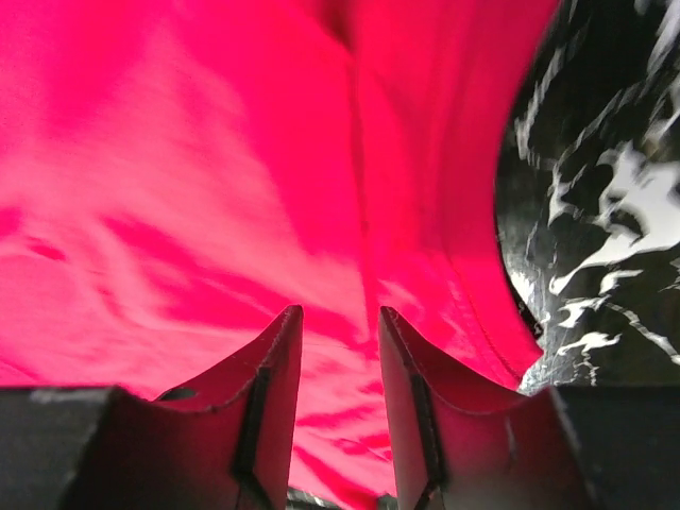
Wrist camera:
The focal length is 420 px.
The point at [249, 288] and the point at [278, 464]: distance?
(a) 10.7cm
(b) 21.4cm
a
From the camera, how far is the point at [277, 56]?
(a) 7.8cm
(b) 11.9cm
b
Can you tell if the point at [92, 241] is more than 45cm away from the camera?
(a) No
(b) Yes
a
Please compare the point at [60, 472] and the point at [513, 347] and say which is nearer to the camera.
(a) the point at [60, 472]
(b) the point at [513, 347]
a
